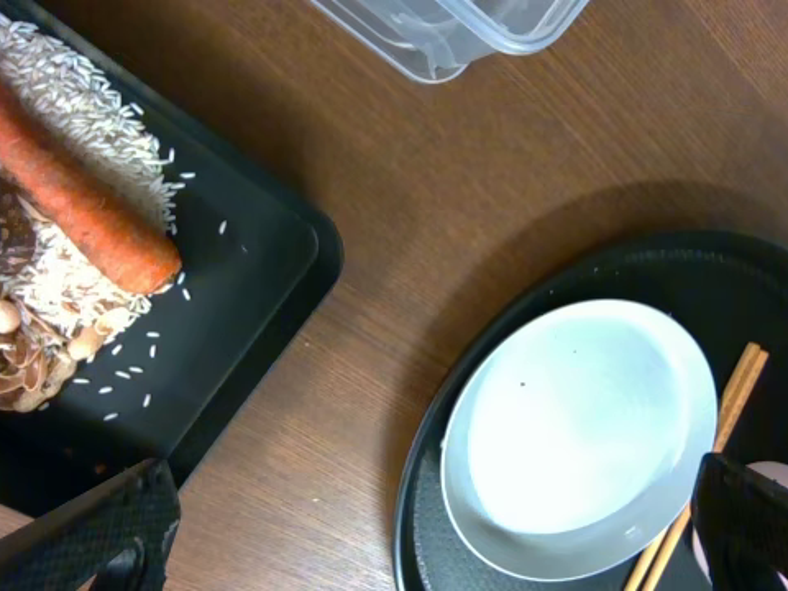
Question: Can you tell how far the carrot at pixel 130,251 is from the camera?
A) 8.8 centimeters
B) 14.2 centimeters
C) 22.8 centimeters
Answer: C) 22.8 centimeters

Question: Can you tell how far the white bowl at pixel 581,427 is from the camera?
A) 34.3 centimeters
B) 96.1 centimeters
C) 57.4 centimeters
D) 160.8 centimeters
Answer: A) 34.3 centimeters

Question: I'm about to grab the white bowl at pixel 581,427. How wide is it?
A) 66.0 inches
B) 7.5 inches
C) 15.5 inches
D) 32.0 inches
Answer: B) 7.5 inches

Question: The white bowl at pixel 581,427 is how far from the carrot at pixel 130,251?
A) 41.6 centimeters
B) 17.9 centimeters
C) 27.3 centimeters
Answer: C) 27.3 centimeters

